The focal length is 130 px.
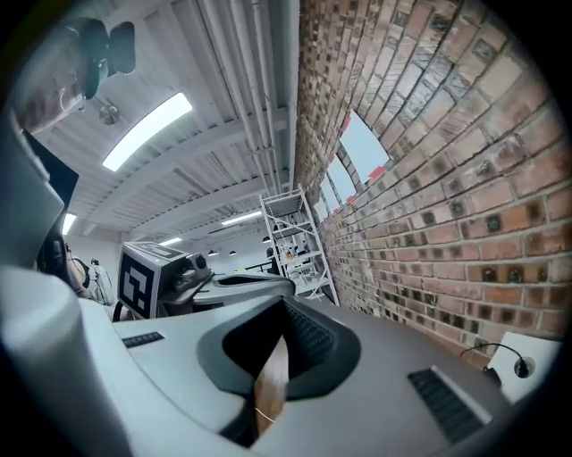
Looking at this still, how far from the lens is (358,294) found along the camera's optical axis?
938 mm

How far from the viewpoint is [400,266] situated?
47.0 centimetres

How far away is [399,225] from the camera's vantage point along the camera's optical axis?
0.439 meters

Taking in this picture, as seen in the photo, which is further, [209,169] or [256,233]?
[256,233]

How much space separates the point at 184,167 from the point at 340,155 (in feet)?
8.132

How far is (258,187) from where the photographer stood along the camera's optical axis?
2.942 metres

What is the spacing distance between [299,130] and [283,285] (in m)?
1.485

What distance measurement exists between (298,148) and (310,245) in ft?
4.742

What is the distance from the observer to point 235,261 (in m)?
3.766

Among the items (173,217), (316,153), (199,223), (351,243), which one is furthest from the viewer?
(199,223)

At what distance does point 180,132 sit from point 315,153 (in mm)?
1812

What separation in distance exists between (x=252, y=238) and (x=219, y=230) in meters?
1.035

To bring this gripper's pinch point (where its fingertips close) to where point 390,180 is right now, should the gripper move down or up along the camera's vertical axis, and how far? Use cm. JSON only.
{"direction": "up", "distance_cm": 23.3}

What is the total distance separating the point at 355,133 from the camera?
51.1 centimetres

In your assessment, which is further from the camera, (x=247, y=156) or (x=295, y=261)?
(x=247, y=156)

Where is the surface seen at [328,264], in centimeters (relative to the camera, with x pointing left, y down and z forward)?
(-56.4, 48.5, 165.0)

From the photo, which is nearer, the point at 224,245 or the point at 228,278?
the point at 228,278

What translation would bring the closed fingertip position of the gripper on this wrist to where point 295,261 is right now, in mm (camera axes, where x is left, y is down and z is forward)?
(-144, 381, 1570)

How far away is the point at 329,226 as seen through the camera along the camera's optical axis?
4.160 feet

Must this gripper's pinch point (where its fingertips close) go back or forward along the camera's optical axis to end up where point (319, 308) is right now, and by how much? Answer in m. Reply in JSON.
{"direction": "back", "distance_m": 0.026}

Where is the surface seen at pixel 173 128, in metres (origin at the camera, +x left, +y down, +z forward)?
(1.442, -1.282, 1.216)

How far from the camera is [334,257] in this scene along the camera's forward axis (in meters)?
1.354

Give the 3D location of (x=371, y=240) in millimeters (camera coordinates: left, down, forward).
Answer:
(-477, 74, 663)

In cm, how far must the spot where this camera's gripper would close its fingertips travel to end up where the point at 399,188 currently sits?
55.1

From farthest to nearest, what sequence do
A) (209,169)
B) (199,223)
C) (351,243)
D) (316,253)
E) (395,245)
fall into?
(199,223) → (209,169) → (316,253) → (351,243) → (395,245)

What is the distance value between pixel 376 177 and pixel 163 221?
4354 mm

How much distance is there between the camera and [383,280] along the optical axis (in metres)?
0.604
